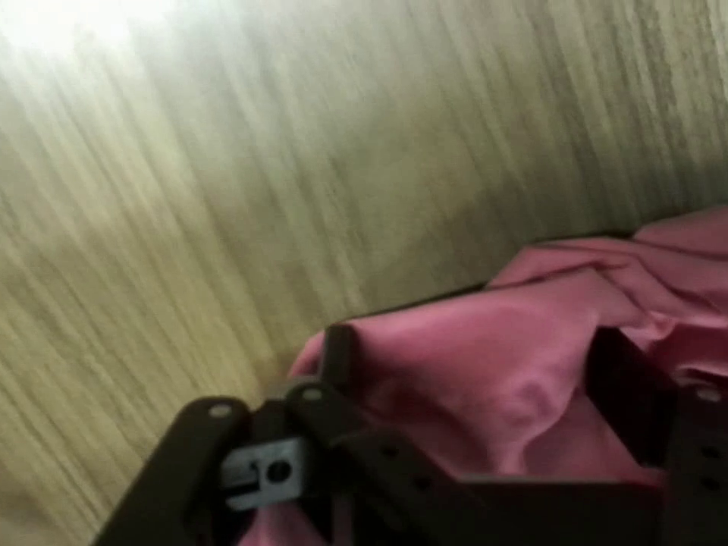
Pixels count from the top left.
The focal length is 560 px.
Q1. distance from camera to the rumpled pink cloth near [547, 342]? (Unit: inches)
A1. 5.7 inches

Q2. Please tell me the depth of pixel [289, 189] as seen from the camera. (Unit: inches)
A2. 6.1 inches

Q3. 10 inches — is pixel [271, 470] closer than that to the camera? Yes or no?
A3. yes

Q4. How far does pixel [308, 306] lie from the point of view of this shot? (Unit: inches)
A4. 6.6 inches

Q5. I want to know how far pixel [550, 268] is from the camera. (Unit: inches)
A5. 6.1 inches

Q6. dist pixel [404, 313] to pixel [308, 306]? (Unit: inches)
A6. 1.2 inches

Q7. At what distance from the camera does pixel [404, 313] appear? (Unit: inches)
A7. 6.2 inches

